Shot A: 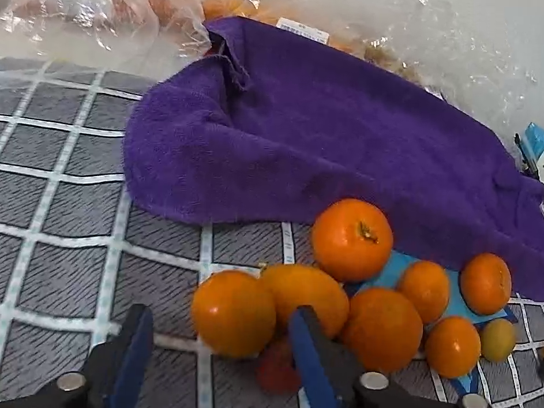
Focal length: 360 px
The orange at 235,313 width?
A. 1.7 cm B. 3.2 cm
B
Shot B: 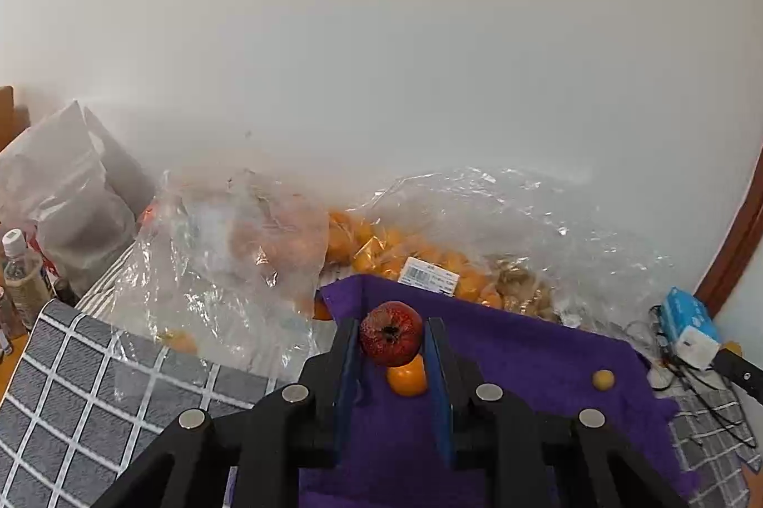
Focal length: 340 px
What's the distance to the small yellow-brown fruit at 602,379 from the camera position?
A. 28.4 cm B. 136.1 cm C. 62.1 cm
A
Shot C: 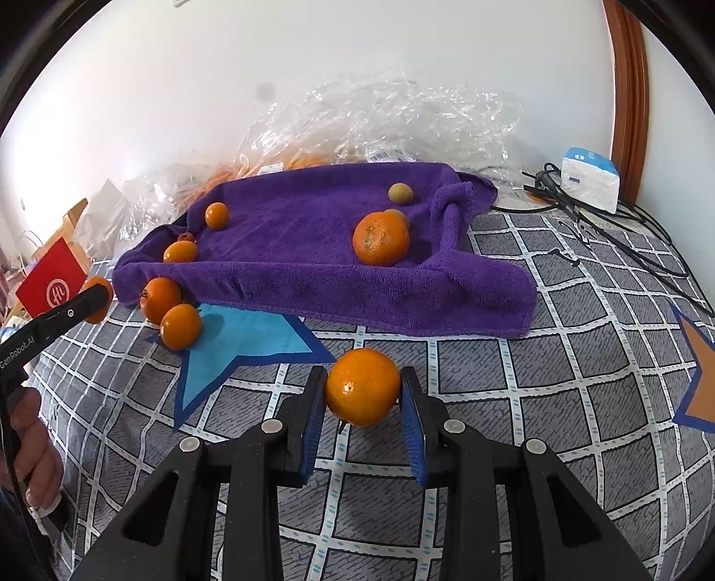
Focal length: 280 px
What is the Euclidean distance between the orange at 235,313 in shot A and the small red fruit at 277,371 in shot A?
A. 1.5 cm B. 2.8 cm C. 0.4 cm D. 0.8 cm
B
